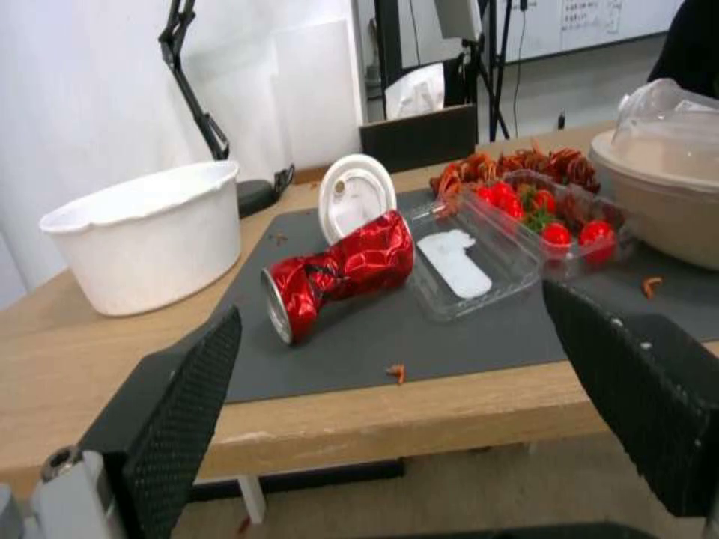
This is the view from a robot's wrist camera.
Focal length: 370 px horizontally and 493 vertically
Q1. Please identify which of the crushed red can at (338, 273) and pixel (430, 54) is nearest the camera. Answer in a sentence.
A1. Of the crushed red can at (338, 273) and pixel (430, 54), the camera is closer to the crushed red can at (338, 273).

